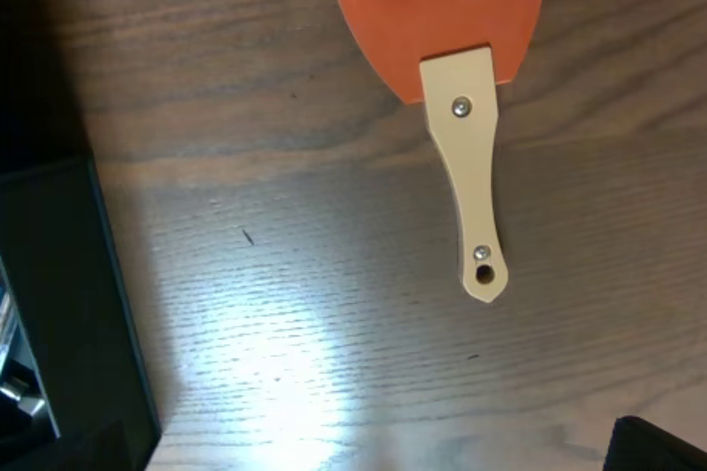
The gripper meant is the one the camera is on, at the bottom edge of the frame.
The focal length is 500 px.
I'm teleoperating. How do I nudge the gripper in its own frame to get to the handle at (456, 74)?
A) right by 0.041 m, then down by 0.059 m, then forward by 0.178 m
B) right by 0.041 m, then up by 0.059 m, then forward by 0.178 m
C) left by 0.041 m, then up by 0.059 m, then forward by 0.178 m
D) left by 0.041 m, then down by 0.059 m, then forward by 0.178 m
B) right by 0.041 m, then up by 0.059 m, then forward by 0.178 m
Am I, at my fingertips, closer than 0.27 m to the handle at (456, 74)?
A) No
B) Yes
B) Yes
